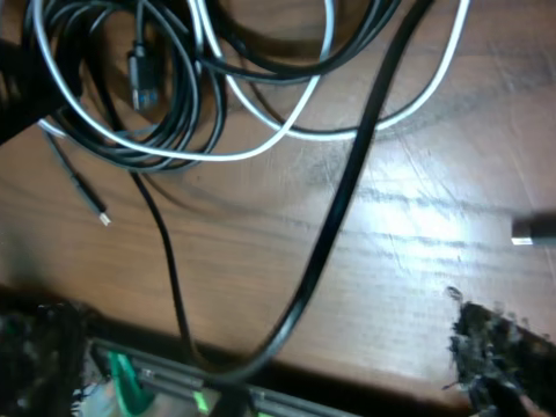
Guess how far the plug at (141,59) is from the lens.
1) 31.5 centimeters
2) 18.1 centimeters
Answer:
2) 18.1 centimeters
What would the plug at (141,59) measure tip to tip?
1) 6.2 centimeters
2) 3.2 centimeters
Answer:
2) 3.2 centimeters
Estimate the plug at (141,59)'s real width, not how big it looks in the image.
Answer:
1.5 centimeters.
